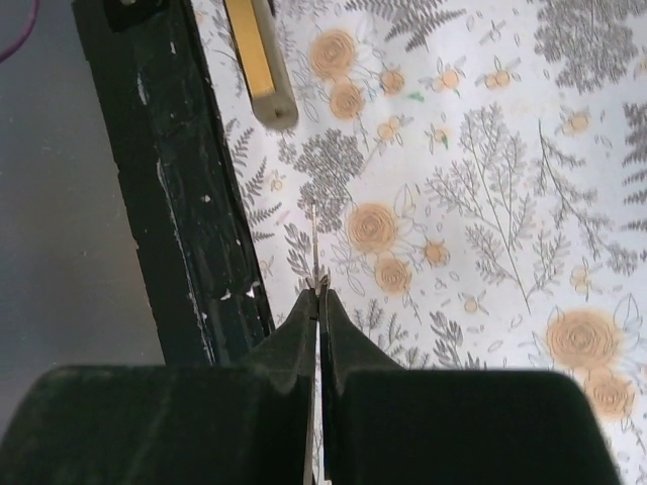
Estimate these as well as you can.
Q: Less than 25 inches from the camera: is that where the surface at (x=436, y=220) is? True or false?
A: true
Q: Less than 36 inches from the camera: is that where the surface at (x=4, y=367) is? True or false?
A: true
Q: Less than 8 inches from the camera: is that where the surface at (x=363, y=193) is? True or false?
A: false
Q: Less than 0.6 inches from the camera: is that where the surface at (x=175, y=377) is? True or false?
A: false
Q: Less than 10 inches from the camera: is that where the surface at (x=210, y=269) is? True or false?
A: false
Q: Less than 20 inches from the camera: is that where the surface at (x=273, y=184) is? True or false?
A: true
